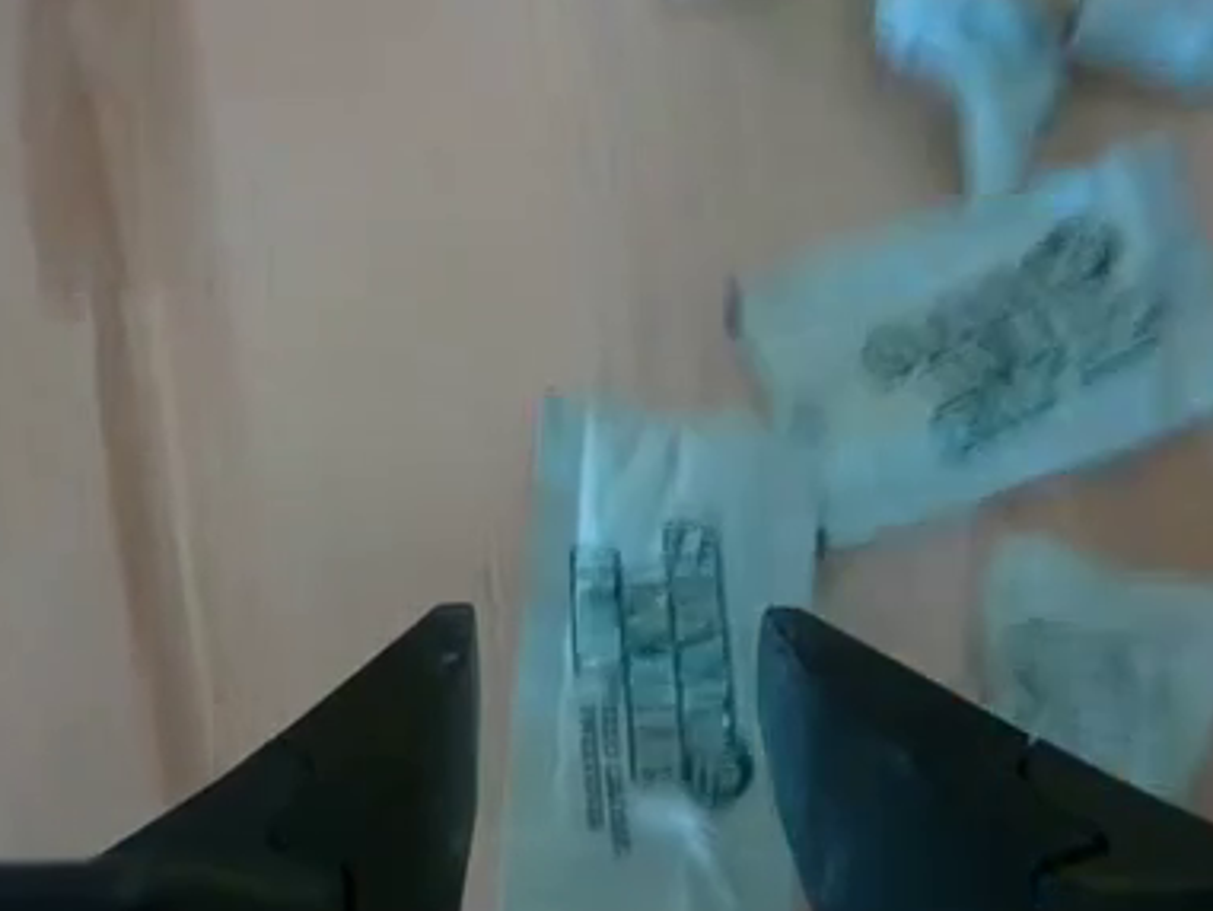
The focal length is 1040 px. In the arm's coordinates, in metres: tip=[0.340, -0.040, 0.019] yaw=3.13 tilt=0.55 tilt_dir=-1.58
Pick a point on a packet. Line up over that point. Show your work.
Packet: at (651, 861)
Where the gripper would land: (615, 654)
Gap right in the picture: about 0.004 m
Gap up in the picture: about -0.024 m
Picture right, in the arm's axes = (cos(yaw), sin(yaw)) = (cos(3.13), sin(3.13)) = (-1.000, 0.012)
Picture up, in the arm's axes = (-sin(yaw), cos(yaw)) = (-0.012, -1.000)
Move = gap right * picture right + gap up * picture up = 0.004 * (-1.000, 0.012) + (-0.024) * (-0.012, -1.000) = (-0.004, 0.024) m
Target = tip + move = (0.340, -0.040) + (-0.004, 0.024) = (0.336, -0.016) m
Distance to move = sqrt((-0.004)^2 + 0.024^2) = 0.024 m
Lined up before the move (within 0.02 m)? 0.024 >= 0.02, so no
